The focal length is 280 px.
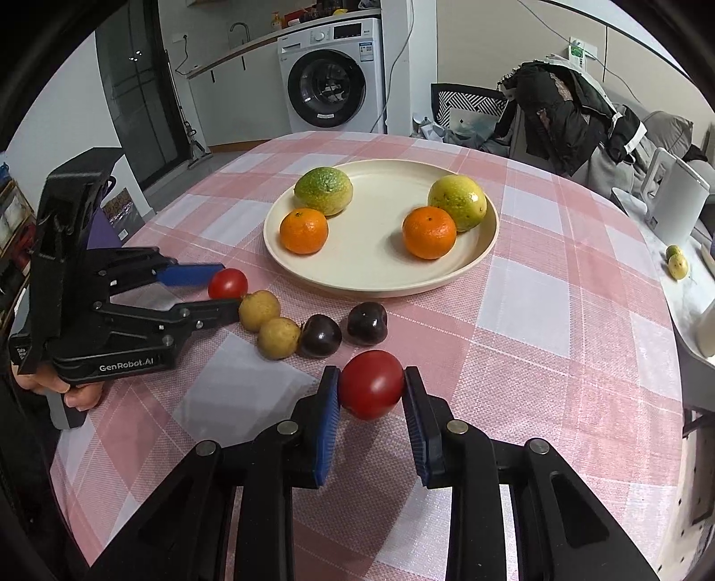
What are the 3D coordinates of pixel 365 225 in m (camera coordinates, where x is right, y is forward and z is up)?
(-0.004, 0.234, 0.073)

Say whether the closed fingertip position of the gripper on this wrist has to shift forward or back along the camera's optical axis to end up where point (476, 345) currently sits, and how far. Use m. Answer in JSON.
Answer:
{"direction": "forward", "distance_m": 0.031}

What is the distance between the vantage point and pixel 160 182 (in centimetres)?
166.3

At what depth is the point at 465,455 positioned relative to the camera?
2.47 inches

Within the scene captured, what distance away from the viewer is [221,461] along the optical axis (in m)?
0.061

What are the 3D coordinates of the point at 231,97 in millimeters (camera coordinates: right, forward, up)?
(-1029, 1391, 1579)

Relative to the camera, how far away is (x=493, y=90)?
3.653 ft

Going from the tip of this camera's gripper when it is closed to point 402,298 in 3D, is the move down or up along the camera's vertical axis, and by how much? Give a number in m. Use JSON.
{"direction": "up", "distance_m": 0.043}

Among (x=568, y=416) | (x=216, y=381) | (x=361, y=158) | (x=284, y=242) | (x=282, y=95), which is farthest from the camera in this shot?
(x=282, y=95)

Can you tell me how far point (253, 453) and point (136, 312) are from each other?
0.384ft

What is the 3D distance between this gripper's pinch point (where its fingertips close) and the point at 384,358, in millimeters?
23

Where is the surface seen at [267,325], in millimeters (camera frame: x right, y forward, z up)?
(-59, 153, -10)

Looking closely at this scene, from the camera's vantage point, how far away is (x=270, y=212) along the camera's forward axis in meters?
0.220

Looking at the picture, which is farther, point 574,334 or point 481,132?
point 481,132

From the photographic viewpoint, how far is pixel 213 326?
0.519 ft

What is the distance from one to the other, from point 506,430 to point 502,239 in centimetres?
16.6

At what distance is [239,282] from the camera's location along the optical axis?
179 mm

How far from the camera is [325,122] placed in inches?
49.39

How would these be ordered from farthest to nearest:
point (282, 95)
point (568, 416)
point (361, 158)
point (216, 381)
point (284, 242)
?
1. point (282, 95)
2. point (361, 158)
3. point (284, 242)
4. point (216, 381)
5. point (568, 416)

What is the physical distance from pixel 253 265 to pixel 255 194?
14.5 centimetres

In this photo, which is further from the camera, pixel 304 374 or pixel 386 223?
pixel 386 223

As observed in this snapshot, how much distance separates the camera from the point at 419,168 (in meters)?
0.266

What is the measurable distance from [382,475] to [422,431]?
0.064 meters

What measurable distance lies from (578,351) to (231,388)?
23.2cm

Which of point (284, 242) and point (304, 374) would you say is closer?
point (304, 374)

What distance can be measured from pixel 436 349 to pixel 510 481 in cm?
10.2

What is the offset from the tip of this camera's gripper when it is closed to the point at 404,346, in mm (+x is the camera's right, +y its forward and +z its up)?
(20, 34, 14)
